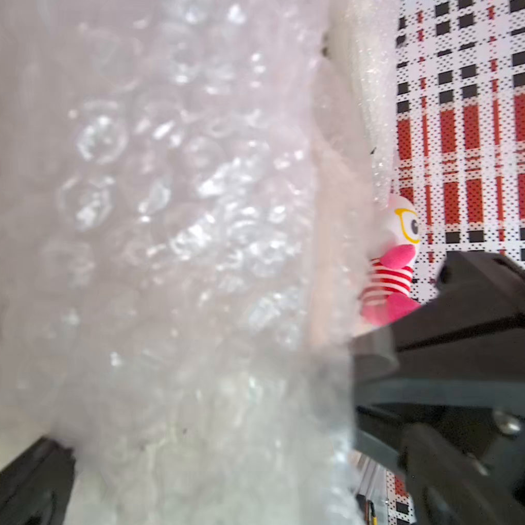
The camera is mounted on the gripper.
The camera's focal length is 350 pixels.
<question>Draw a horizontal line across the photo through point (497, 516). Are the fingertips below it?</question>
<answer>No.</answer>
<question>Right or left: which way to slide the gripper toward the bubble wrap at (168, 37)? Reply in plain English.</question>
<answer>The lateral correction needed for the bubble wrap at (168, 37) is to the left.</answer>
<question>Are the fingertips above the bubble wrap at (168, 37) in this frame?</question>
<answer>No.</answer>
